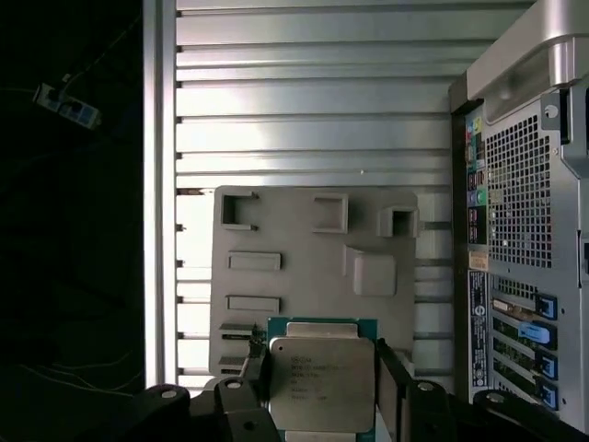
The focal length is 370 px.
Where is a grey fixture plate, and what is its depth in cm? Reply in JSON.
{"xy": [304, 231], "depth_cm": 39.0}
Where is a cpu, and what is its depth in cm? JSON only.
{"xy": [322, 388], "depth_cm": 14.2}
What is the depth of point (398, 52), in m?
0.392
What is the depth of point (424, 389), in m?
0.107
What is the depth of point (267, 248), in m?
0.391
